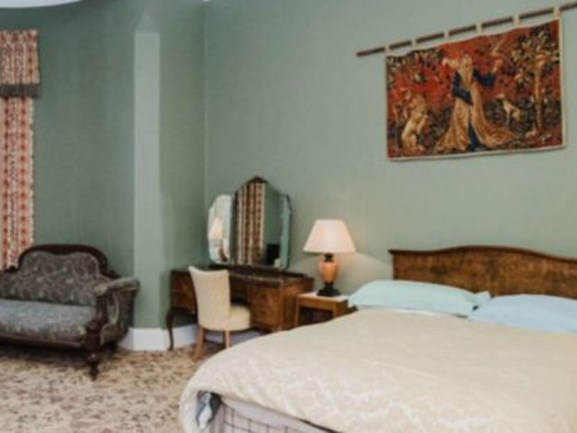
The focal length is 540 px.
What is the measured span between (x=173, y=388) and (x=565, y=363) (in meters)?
2.51

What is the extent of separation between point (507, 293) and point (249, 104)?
106 inches

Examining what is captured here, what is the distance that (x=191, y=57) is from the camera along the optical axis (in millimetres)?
5193

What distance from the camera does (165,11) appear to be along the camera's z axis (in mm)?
4938

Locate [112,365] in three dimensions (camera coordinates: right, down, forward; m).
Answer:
(-1.48, 1.25, 4.24)

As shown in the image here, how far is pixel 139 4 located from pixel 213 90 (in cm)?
102

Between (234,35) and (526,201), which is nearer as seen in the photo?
(526,201)

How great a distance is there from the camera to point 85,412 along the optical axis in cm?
319

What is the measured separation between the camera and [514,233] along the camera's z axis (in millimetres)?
3710

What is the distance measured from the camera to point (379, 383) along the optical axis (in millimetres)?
1987

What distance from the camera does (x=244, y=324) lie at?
14.2 feet

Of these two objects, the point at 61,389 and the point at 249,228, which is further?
the point at 249,228

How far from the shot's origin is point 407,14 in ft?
13.7

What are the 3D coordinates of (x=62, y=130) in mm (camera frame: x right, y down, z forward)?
(-2368, -888, 5377)

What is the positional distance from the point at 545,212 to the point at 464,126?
2.50 ft

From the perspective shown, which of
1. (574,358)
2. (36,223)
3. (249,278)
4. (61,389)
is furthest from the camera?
(36,223)

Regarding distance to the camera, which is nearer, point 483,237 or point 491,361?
point 491,361

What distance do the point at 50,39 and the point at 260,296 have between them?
3574mm

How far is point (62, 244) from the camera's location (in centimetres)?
529

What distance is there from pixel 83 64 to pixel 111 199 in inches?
57.6

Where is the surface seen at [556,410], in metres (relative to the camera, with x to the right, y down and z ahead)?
(0.86, 0.64, 1.85)

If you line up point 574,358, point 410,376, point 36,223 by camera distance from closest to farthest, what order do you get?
point 410,376
point 574,358
point 36,223

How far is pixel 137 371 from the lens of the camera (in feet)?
13.5
